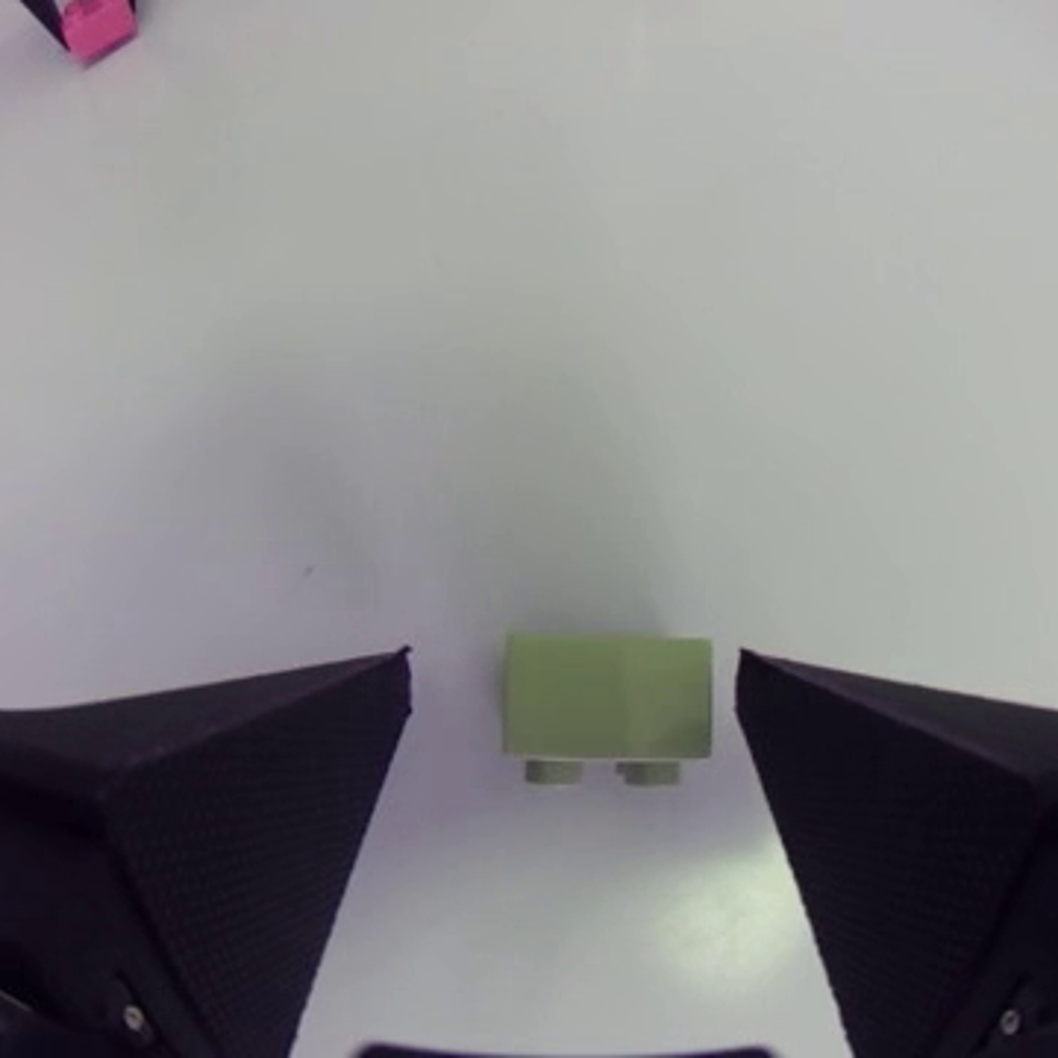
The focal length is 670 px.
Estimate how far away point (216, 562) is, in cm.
13.3
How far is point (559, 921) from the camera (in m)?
0.115
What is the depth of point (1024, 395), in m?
0.156
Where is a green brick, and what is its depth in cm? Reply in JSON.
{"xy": [609, 697], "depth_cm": 9.7}
